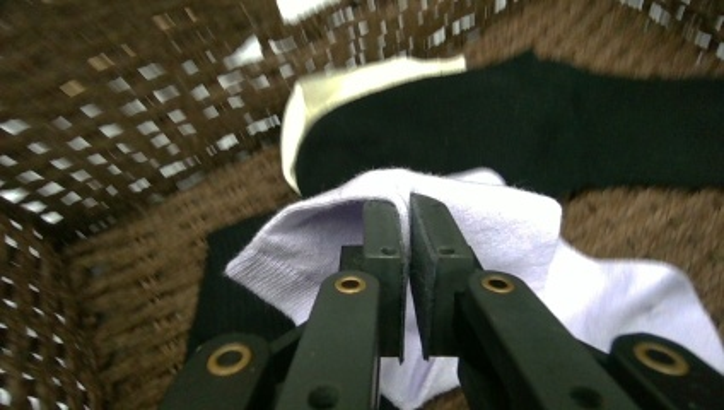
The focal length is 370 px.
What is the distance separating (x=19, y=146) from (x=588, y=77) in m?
0.279

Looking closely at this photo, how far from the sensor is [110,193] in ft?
0.621

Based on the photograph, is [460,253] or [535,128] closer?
[460,253]

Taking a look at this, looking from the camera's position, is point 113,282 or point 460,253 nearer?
point 460,253

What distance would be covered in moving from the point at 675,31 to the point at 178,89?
29.5 cm

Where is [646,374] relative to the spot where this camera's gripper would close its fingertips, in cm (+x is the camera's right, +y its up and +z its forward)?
(3.0, -1.6, -6.2)

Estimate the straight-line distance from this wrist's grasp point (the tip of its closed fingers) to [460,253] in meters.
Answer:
0.039

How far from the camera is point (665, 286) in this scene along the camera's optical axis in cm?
15.5

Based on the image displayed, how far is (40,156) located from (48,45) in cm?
5.0

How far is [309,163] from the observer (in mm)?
184

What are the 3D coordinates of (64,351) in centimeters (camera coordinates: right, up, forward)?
(-11.9, -5.8, 14.6)

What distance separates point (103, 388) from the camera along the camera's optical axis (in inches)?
6.23

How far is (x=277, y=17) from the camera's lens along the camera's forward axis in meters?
0.167

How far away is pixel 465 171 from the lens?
0.580 ft

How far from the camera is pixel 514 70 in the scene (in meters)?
0.194

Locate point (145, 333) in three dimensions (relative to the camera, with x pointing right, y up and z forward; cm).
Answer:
(-10.0, -6.0, 17.0)

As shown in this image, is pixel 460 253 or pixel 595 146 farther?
pixel 595 146

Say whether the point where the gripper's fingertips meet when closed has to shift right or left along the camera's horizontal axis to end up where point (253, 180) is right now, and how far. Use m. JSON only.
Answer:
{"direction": "left", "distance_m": 0.069}

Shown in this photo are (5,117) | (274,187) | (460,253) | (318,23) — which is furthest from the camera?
(274,187)

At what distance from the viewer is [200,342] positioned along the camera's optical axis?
162 millimetres

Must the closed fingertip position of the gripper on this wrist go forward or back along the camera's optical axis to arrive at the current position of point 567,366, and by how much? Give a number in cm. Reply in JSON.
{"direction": "back", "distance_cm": 6.4}

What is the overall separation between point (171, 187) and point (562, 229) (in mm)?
207

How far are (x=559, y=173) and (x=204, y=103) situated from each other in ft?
0.571

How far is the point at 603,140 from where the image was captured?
19.3cm

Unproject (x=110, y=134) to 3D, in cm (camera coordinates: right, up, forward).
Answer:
(-11.2, 3.2, 16.3)

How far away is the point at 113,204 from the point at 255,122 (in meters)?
0.087

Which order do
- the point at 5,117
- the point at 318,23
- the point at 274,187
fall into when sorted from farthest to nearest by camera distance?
the point at 274,187, the point at 318,23, the point at 5,117
